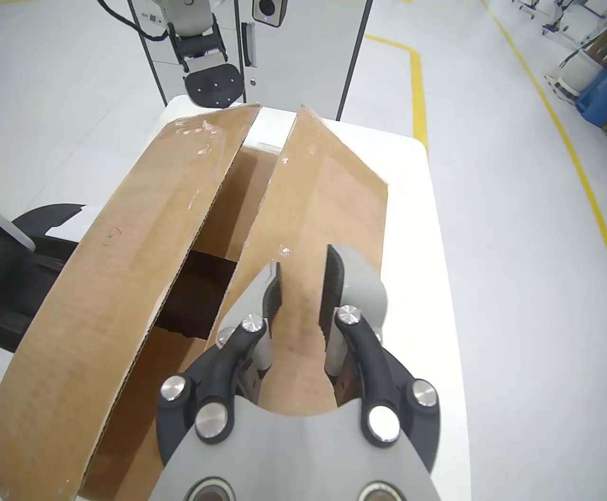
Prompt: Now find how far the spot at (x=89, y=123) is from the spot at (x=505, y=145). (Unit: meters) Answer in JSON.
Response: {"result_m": 2.633}

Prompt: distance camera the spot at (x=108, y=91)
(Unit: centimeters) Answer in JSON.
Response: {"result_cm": 127.7}

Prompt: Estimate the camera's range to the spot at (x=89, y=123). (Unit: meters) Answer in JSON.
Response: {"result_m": 1.177}

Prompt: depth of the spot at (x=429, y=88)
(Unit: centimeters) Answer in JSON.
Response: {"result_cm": 165.6}

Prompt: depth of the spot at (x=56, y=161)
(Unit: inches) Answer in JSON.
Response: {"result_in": 42.3}

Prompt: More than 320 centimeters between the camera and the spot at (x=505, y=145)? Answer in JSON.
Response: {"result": false}

